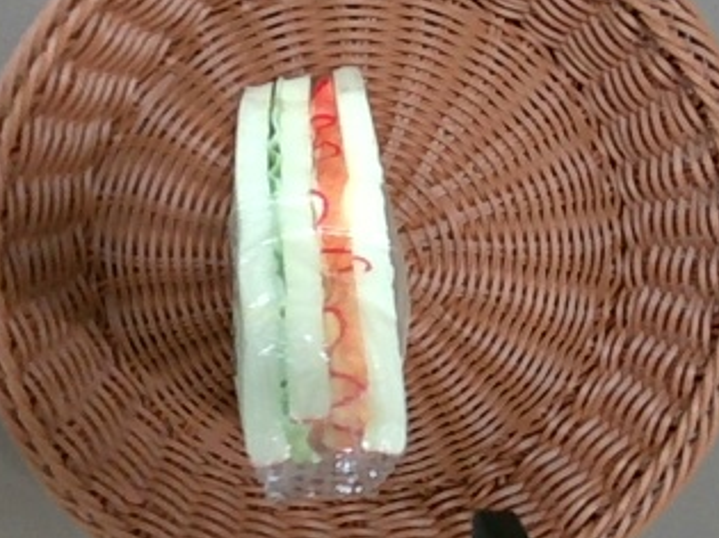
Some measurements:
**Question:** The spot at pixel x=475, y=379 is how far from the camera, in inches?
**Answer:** The camera is 14.7 in from the spot at pixel x=475, y=379.

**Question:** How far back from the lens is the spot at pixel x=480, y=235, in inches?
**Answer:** Roughly 14.1 in from the viewpoint.

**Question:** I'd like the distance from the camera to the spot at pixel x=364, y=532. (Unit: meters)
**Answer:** It's roughly 0.376 m from the lens.

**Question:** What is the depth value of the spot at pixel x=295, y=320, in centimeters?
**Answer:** Estimated at 27.0 cm.

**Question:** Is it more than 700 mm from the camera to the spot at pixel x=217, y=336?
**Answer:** No

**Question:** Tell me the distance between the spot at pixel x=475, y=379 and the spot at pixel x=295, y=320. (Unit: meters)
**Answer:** They're about 0.127 m apart.

